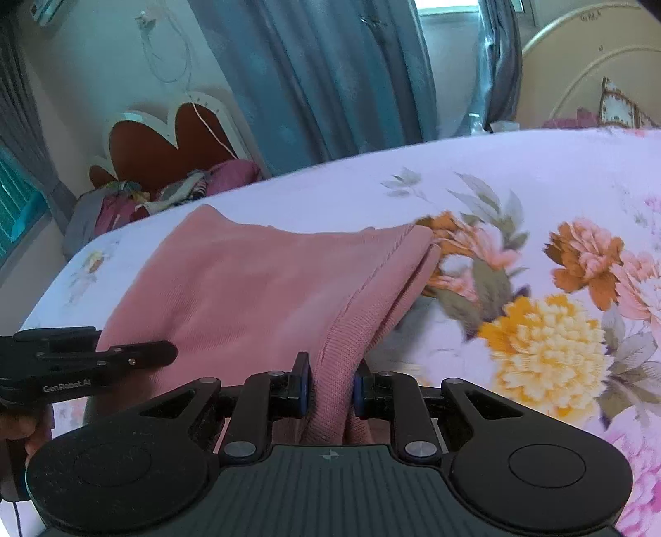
Query: With point (576, 267) as zero, what's the depth of point (503, 232)? Report lengths in inches. Round it. Just the number.
Result: 2
Query: Is point (262, 157) nearer to the point the photo was taken from than point (187, 210)?
Result: Nope.
Query: Pick the farther one: point (537, 107) or point (83, 178).
Result: point (83, 178)
Query: How far into the scene is point (265, 126), counting from the camera? Report lengths in inches. Round it. Just the number.
Result: 48
Query: Let me check the distance from point (83, 178) to point (187, 210). Report lengths in inches. Round it. Just the number.
Result: 79
